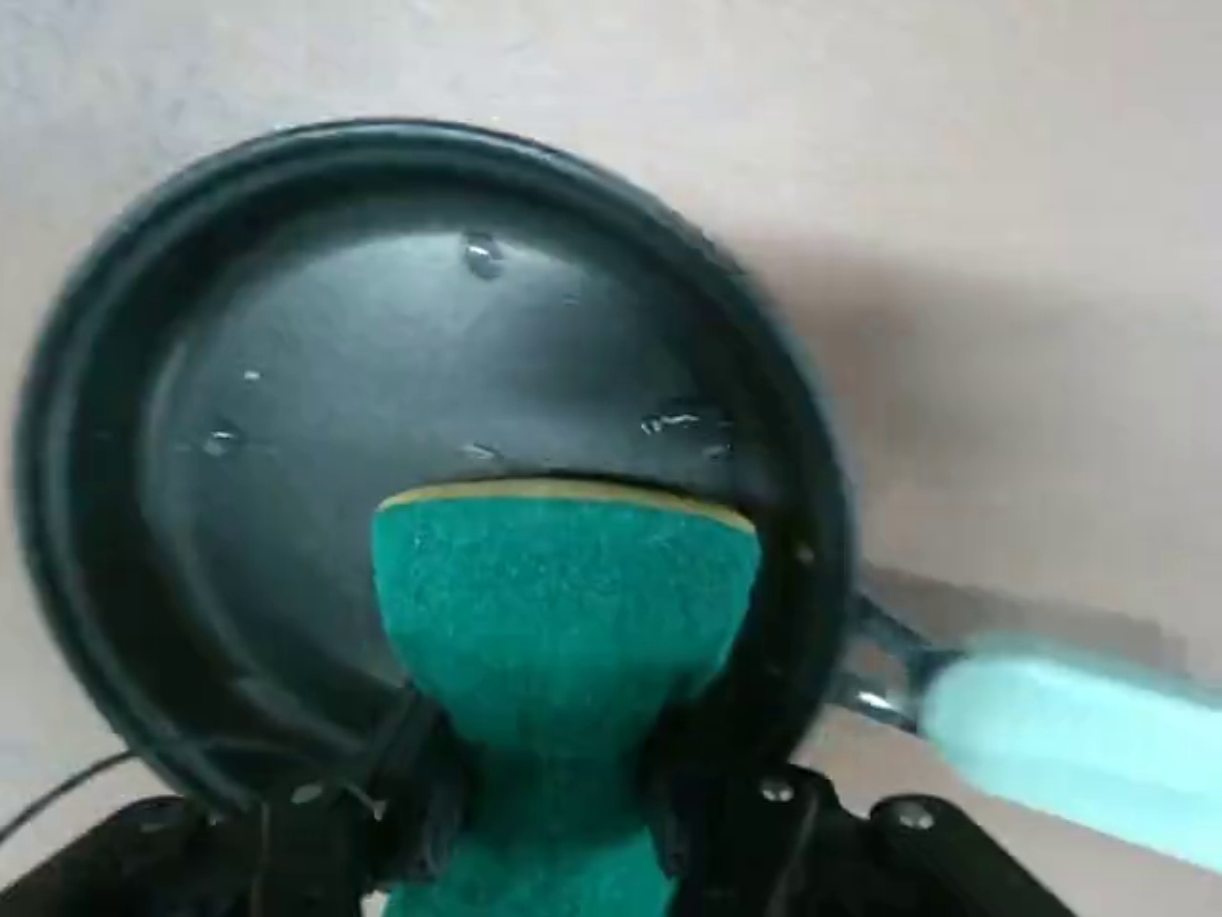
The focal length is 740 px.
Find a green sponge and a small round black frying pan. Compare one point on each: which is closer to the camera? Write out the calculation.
Green sponge: pixel (554, 610), depth ~ 12.2 cm
Small round black frying pan: pixel (346, 316), depth ~ 15.3 cm
Comparison: 12.2 < 15.3
Closer: green sponge
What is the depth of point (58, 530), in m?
0.15
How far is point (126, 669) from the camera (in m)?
0.16
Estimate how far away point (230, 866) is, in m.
0.09
